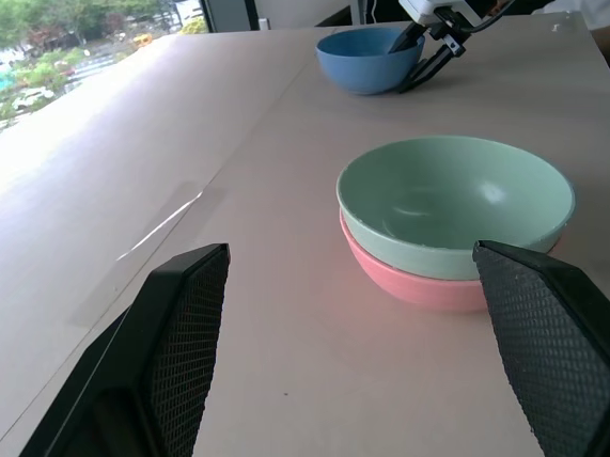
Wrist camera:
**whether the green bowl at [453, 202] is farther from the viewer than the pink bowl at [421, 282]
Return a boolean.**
True

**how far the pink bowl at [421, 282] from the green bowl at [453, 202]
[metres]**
Approximately 0.107 m.

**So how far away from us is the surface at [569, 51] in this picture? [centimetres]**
It's about 50.3 cm away.

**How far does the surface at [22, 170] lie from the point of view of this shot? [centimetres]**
It's about 48.9 cm away.

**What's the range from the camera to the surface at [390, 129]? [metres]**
I'd say 0.425 m.

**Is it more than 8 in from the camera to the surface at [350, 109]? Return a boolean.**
True

